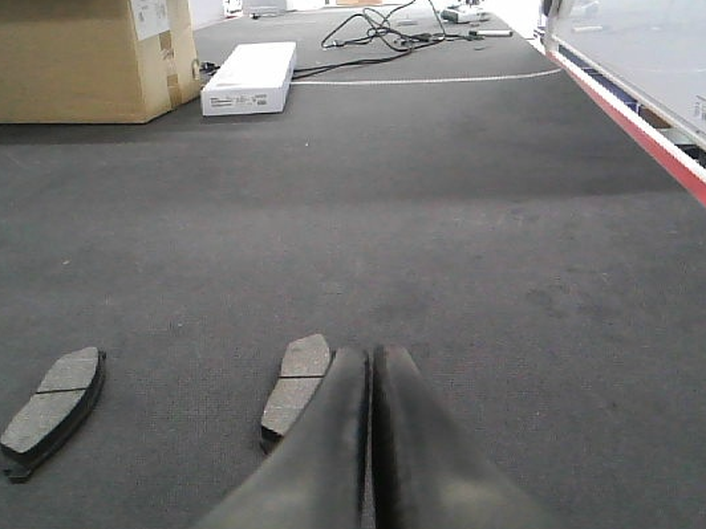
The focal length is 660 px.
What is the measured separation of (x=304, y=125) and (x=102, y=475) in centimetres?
77.5

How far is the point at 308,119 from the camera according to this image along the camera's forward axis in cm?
110.1

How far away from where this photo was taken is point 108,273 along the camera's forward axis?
1.954ft

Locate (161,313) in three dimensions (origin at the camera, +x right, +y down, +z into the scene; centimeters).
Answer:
(-15.1, 3.8, 52.5)

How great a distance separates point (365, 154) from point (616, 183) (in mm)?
330

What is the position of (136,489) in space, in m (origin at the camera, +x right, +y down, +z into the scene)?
(-0.114, 0.119, 0.359)

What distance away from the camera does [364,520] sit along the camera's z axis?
32.9 cm

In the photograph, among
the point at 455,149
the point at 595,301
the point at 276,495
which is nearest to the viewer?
the point at 276,495

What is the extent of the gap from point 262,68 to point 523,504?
1318 millimetres

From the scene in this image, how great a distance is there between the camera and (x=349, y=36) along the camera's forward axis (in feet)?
6.99

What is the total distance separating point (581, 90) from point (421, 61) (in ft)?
1.75

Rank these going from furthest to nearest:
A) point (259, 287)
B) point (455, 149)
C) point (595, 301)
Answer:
point (455, 149)
point (259, 287)
point (595, 301)

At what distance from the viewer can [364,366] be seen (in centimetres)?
10.7

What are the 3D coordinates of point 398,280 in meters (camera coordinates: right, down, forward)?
(0.038, 0.013, 0.552)

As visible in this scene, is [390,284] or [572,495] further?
[390,284]

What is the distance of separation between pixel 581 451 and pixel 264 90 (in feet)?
3.04

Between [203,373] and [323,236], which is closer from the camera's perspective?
[203,373]

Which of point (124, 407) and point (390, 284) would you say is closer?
point (124, 407)

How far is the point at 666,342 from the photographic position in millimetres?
450

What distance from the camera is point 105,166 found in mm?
909

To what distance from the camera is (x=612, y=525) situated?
32.1 cm

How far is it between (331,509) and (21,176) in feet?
3.05

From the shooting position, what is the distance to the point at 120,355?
1.557ft
